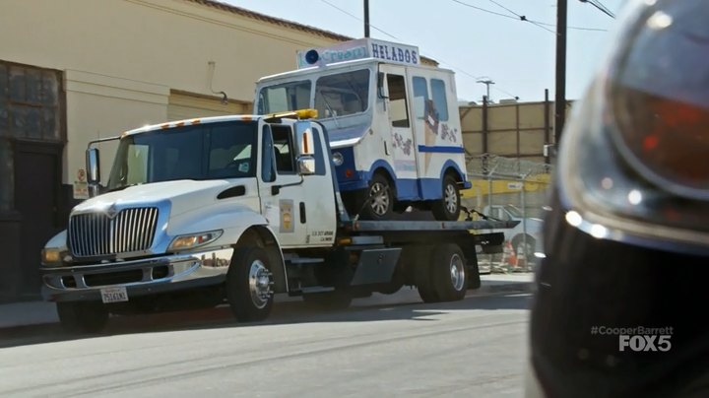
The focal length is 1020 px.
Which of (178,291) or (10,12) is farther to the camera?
(10,12)

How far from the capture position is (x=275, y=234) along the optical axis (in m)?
12.7

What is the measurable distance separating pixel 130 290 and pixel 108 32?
8292 millimetres

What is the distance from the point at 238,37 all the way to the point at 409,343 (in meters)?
13.7

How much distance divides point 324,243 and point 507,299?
3.24 m

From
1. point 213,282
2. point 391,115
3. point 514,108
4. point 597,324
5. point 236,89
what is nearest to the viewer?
point 597,324

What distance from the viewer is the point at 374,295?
19.0 m

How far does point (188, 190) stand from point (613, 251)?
33.7 ft

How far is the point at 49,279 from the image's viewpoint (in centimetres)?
1199

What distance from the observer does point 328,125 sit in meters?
14.9

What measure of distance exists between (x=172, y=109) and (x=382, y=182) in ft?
22.3

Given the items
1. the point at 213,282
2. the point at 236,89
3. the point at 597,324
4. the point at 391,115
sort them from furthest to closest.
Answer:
the point at 236,89 > the point at 391,115 > the point at 213,282 > the point at 597,324

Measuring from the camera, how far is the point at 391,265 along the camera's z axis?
15.0 metres

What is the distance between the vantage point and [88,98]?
703 inches

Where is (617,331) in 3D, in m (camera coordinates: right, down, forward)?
(0.48, 0.24, 1.87)

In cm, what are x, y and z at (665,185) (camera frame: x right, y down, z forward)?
(56, -2, 182)

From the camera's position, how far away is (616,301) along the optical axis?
6.13 feet

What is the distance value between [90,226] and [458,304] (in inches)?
216

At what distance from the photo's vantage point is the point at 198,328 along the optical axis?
11453mm

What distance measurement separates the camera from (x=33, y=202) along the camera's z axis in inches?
671

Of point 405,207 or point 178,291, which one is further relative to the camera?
point 405,207

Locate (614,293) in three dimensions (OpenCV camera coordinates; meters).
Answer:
(0.48, 0.17, 1.87)
